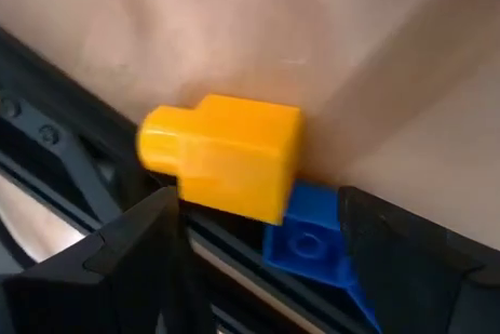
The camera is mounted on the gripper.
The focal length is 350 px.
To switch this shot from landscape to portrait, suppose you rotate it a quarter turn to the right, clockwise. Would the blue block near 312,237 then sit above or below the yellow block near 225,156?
below
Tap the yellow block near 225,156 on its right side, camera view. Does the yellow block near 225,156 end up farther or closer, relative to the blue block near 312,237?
farther
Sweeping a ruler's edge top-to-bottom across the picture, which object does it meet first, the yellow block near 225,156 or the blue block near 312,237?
the yellow block
